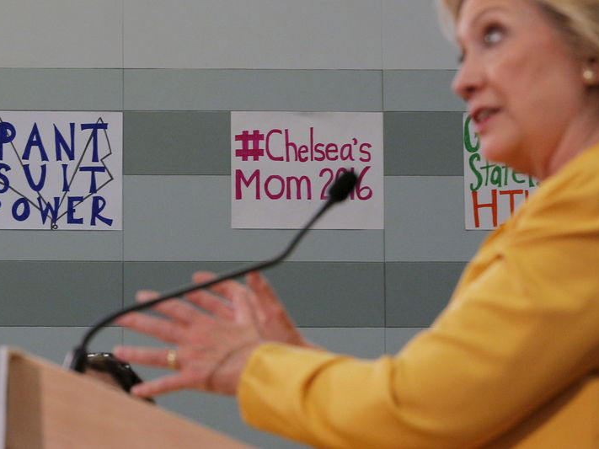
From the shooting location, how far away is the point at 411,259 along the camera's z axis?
22.8 ft

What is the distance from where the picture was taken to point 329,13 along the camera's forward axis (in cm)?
701

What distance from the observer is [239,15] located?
6967mm

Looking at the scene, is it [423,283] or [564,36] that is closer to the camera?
[564,36]

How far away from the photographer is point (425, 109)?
23.0 feet

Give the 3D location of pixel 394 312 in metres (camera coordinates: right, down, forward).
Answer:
(0.34, 0.31, 6.93)

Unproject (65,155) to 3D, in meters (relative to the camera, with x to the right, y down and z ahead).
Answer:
(-0.83, -0.24, 6.88)

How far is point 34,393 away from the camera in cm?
177

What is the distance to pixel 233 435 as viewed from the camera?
679 centimetres

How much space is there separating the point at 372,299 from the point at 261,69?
91 cm

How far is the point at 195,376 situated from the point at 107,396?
0.13 m

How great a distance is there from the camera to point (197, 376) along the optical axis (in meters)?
1.86

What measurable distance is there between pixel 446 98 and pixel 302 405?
17.6 feet

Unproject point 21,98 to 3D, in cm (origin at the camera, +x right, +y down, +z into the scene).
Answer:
(-98, -45, 687)

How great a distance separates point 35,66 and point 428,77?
1398mm

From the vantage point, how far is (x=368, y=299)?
6.92m

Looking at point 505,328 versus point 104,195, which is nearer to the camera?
point 505,328

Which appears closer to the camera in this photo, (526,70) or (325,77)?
(526,70)

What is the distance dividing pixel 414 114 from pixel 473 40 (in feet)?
16.4

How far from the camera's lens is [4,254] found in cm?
680

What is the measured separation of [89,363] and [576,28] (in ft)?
9.35
